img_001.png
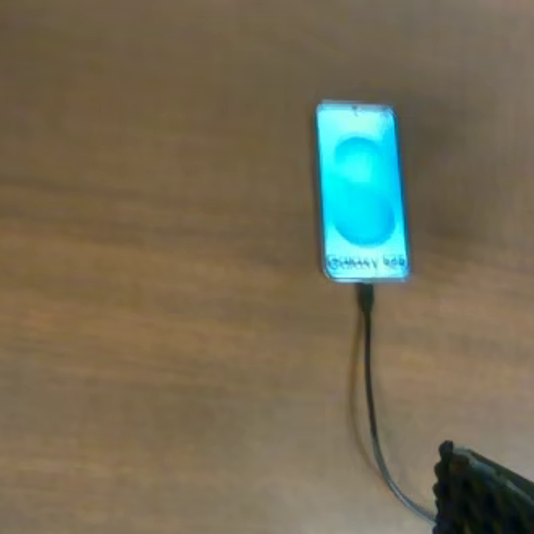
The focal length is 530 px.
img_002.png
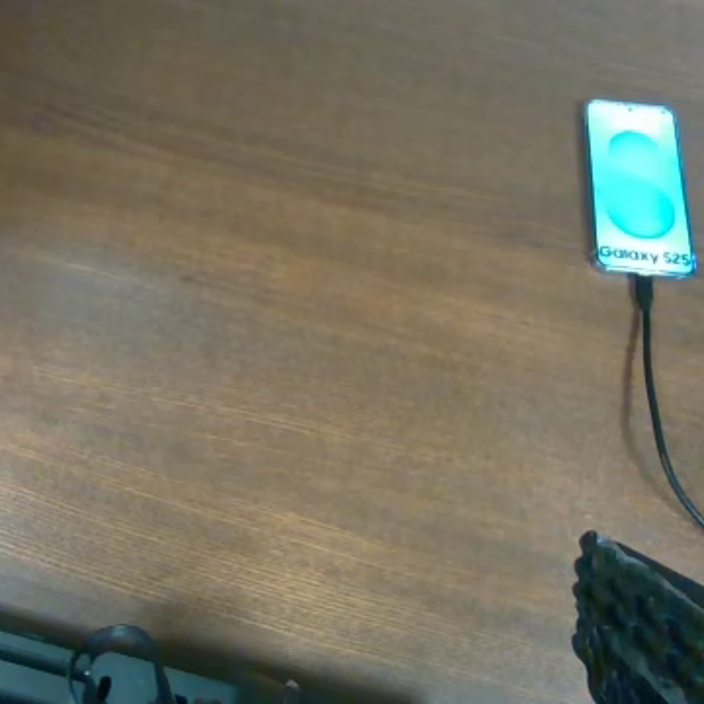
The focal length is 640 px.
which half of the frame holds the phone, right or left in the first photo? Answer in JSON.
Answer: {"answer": "right"}
